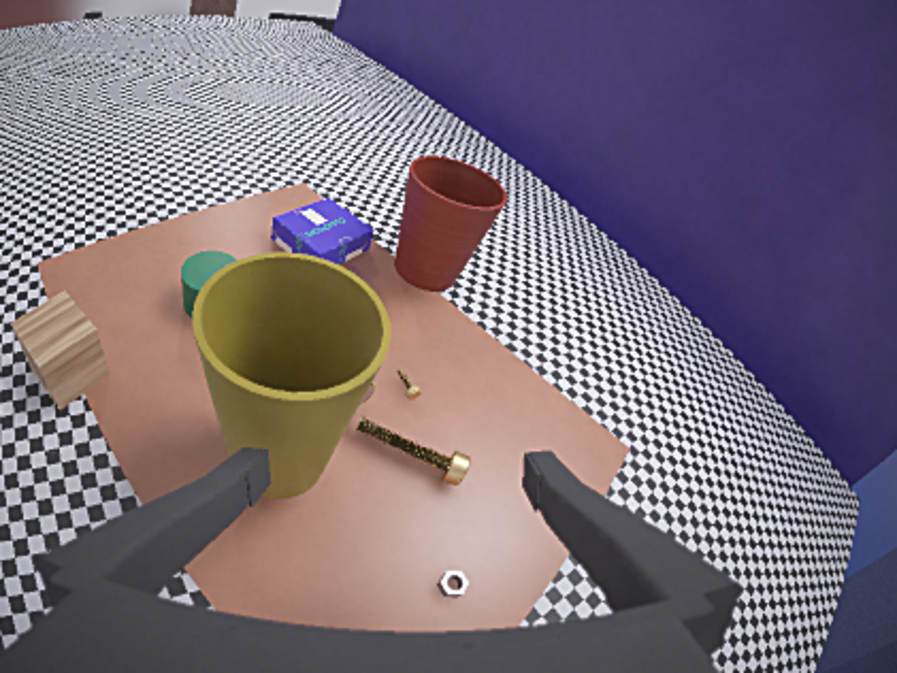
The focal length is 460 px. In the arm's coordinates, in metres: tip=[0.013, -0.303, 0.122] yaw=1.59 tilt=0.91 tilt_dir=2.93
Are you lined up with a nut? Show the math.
Nut: pixel (454, 576)
Spot straight below the gripper: (349, 550)
Gap right in the picture ≈ 0.054 m
Gap up in the picture ≈ -0.010 m
Picture right, in the arm's axes = (cos(yaw), sin(yaw)) = (cos(1.59), sin(1.59)) = (-0.019, 1.000)
Picture up, in the arm's axes = (-sin(yaw), cos(yaw)) = (-1.000, -0.019)
Move = gap right · picture right + gap up · picture up = 0.054 · (-0.019, 1.000) + (-0.010) · (-1.000, -0.019) = (0.009, 0.054) m
Goal = tip + move = (0.013, -0.303) + (0.009, 0.054) = (0.022, -0.249) m
Length of the move = √(0.009² + 0.054²) = 0.055 m
Lined up (within 0.02 m)? 0.055 ≥ 0.02, so no
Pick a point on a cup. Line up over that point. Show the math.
Cup: pixel (288, 348)
Spot straight below the gripper: (349, 550)
Gap right in the picture ≈ -0.047 m
Gap up in the picture ≈ 0.076 m
Picture right, in the arm's axes = (cos(yaw), sin(yaw)) = (cos(1.59), sin(1.59)) = (-0.019, 1.000)
Picture up, in the arm's axes = (-sin(yaw), cos(yaw)) = (-1.000, -0.019)
Move = gap right · picture right + gap up · picture up = -0.047 · (-0.019, 1.000) + 0.076 · (-1.000, -0.019) = (-0.075, -0.048) m
Goal = tip + move = (0.013, -0.303) + (-0.075, -0.048) = (-0.062, -0.351) m
Length of the move = √((-0.075)² + (-0.048)²) = 0.089 m
Lined up already (within 0.02 m)? 0.089 ≥ 0.02, so no
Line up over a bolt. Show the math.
Bolt: pixel (431, 458)
Spot straight below the gripper: (349, 550)
Gap right in the picture ≈ 0.040 m
Gap up in the picture ≈ 0.055 m
Picture right, in the arm's axes = (cos(yaw), sin(yaw)) = (cos(1.59), sin(1.59)) = (-0.019, 1.000)
Picture up, in the arm's axes = (-sin(yaw), cos(yaw)) = (-1.000, -0.019)
Move = gap right · picture right + gap up · picture up = 0.040 · (-0.019, 1.000) + 0.055 · (-1.000, -0.019) = (-0.056, 0.039) m
Goal = tip + move = (0.013, -0.303) + (-0.056, 0.039) = (-0.043, -0.264) m
Length of the move = √((-0.056)² + 0.039²) = 0.068 m
Lined up already (within 0.02 m)? 0.068 ≥ 0.02, so no
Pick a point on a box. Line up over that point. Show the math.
Box: pixel (322, 233)
Spot straight below the gripper: (349, 550)
Gap right in the picture ≈ -0.051 m
Gap up in the picture ≈ 0.229 m
Picture right, in the arm's axes = (cos(yaw), sin(yaw)) = (cos(1.59), sin(1.59)) = (-0.019, 1.000)
Picture up, in the arm's axes = (-sin(yaw), cos(yaw)) = (-1.000, -0.019)
Move = gap right · picture right + gap up · picture up = -0.051 · (-0.019, 1.000) + 0.229 · (-1.000, -0.019) = (-0.228, -0.055) m
Goal = tip + move = (0.013, -0.303) + (-0.228, -0.055) = (-0.215, -0.358) m
Length of the move = √((-0.228)² + (-0.055)²) = 0.235 m
Lined up already (within 0.02 m)? 0.235 ≥ 0.02, so no
